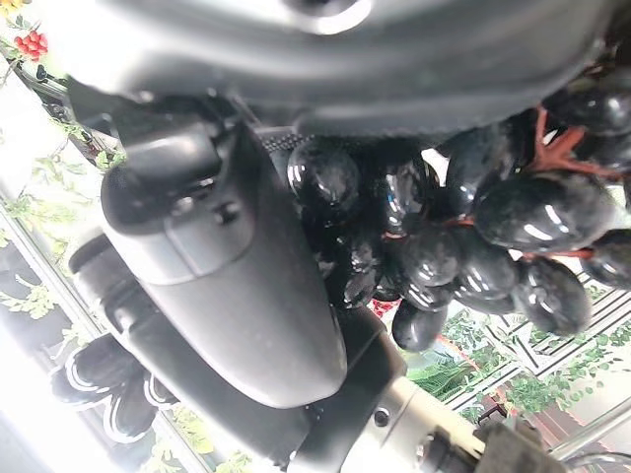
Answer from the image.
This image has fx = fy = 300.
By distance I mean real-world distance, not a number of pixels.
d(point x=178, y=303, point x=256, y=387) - 38 mm
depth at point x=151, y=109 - 58 mm
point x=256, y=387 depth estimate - 91 mm
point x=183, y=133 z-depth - 58 mm
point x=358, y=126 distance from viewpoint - 65 mm
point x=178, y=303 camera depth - 72 mm
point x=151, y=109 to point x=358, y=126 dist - 42 mm
